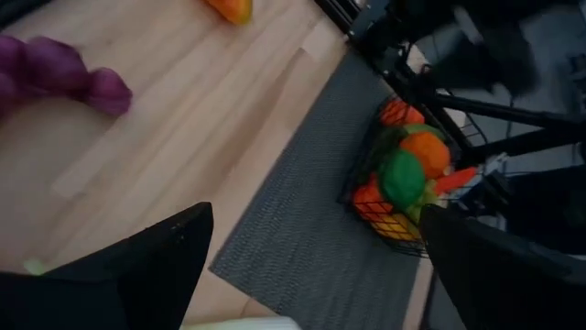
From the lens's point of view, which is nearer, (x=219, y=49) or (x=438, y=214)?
(x=438, y=214)

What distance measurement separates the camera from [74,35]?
332mm

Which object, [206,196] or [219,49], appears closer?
[206,196]

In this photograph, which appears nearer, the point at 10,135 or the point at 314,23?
the point at 10,135

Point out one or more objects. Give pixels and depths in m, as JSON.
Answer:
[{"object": "grapes", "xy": [55, 74], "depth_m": 0.264}, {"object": "basket", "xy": [402, 183], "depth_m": 0.402}]

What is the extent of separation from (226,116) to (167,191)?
131 millimetres

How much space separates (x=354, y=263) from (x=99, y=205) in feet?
1.223

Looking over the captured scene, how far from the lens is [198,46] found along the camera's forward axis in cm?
41.5

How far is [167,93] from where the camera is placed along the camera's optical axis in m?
0.377

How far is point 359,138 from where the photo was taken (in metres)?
0.557

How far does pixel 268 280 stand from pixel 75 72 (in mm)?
320

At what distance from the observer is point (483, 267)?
0.078 metres

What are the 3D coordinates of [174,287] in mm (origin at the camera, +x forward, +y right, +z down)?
(77, -32, 31)

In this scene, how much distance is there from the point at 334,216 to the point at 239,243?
0.170 meters

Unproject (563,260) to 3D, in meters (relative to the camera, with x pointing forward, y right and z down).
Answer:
(0.066, 0.060, 0.021)

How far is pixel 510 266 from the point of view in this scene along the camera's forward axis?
0.070 meters

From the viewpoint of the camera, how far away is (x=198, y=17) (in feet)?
1.395

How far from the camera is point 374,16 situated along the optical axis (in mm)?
605
